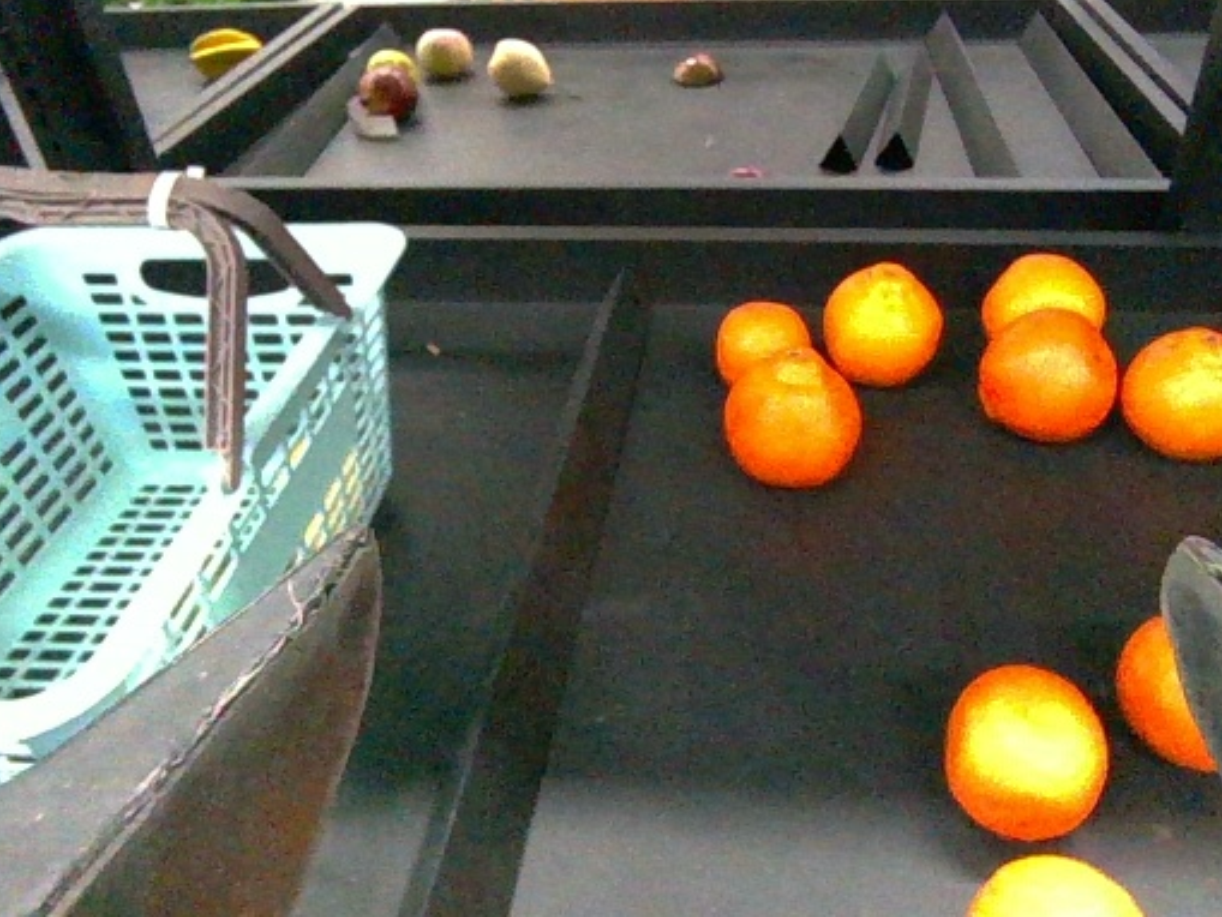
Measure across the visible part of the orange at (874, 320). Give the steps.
Actual span: about 10.1 cm
Edge pixels: (839, 284), (923, 369)
Apparent span = sqrt((923 - 839)^2 + (369 - 284)^2) = 120 px
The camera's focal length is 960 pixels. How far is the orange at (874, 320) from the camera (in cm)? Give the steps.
Distance from the camera = focal length * actual span / apparent span = 960 * 10.1 / 120 = 80.8 cm
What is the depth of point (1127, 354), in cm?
81.4
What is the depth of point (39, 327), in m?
0.67
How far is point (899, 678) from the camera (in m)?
0.57
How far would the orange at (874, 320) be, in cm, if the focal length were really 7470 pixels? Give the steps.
Distance from the camera = focal length * actual span / apparent span = 7470 * 10.1 / 120 = 628.7 cm
